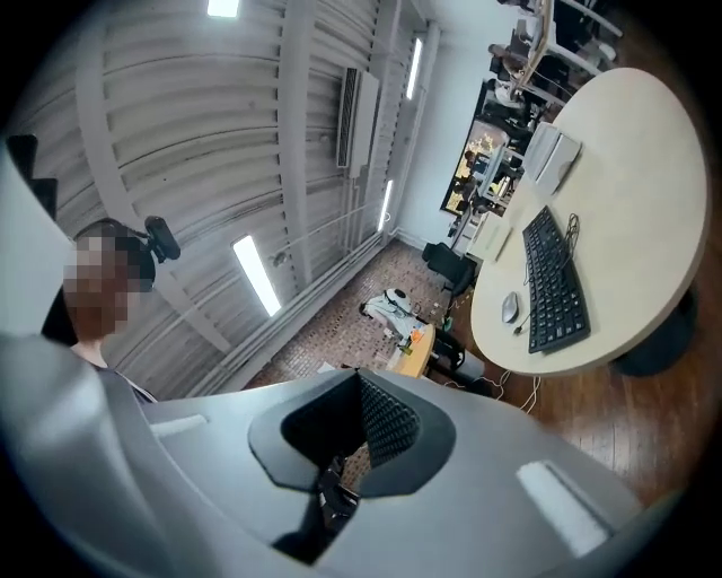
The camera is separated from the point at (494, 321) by 1.4 ft.
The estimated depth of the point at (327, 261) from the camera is 11.8 ft.
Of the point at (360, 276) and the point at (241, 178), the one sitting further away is the point at (360, 276).
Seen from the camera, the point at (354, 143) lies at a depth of 6.6 ft.
